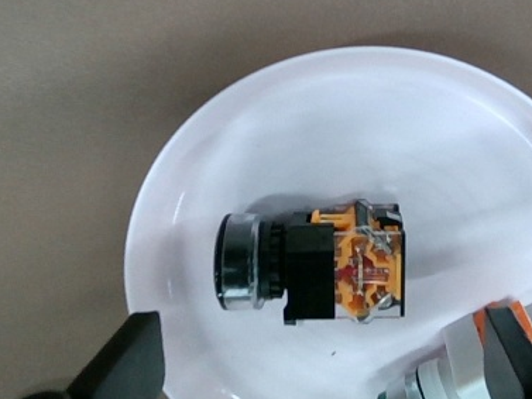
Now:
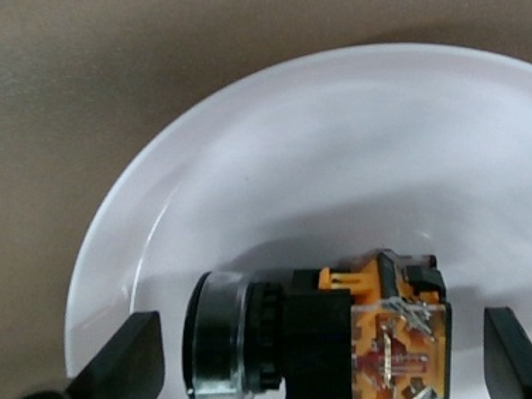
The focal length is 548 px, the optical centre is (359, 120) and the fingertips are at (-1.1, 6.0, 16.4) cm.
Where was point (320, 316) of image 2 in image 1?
[312, 241]
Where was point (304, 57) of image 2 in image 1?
[300, 56]
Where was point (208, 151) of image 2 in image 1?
[230, 125]
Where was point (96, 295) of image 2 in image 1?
[146, 232]
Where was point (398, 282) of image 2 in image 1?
[369, 220]
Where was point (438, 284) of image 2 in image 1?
[397, 220]
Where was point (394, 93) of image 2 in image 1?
[368, 83]
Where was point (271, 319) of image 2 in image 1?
[277, 244]
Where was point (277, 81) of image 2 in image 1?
[281, 72]
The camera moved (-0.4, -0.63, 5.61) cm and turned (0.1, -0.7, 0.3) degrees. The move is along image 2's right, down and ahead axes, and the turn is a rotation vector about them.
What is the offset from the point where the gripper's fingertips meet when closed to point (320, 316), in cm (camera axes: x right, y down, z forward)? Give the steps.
Match in image 1: (312, 241)
Lens distortion: small
Corrected for the turn = (312, 241) rotated by (-0.1, 0.7, -0.3) degrees = (319, 242)
Disparity in y = 242 - 316 = -74 px
Pixels from centre = 242 - 120 = 122 px
Depth = (focal length * move down - pixels from centre * move ahead) / disparity = (548 * (-0.63) - 122 * 5.61) / (-74) = (-345.24 - 684.42) / (-74) = -1029.66 / (-74) = 13.9 cm
Right of the camera = (x - centre x) * depth / focal length = (320 - 359) * 13.9 / 548 = -1.0 cm
Down from the camera = (y - centre y) * depth / focal length = (316 - 120) * 13.9 / 548 = 5.0 cm
Offset = (right, down, depth) - fingertips = (-1.0, 5.0, 13.9) - (-1.1, 6.0, 16.4) = (0.1, -1.0, -2.5) cm
Would closing now pinch that exact spot? maybe
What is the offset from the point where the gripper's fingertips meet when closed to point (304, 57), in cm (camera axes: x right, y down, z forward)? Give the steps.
Match in image 1: (300, 56)
Lens distortion: small
Corrected for the turn = (300, 56) rotated by (-0.1, 0.7, -0.3) degrees = (306, 57)
Disparity in x = 306 - 304 = 2 px, too small to triangulate
Depth: about 14.5 cm
Right of the camera = (x - centre x) * depth / focal length = (304 - 359) * 14.5 / 548 = -1.5 cm
Down from the camera = (y - centre y) * depth / focal length = (57 - 120) * 14.5 / 548 = -1.7 cm
Offset = (right, down, depth) - fingertips = (-1.5, -1.7, 14.5) - (-1.1, 6.0, 16.4) = (-0.4, -7.7, -1.9) cm
Would closing now pinch that exact spot? no
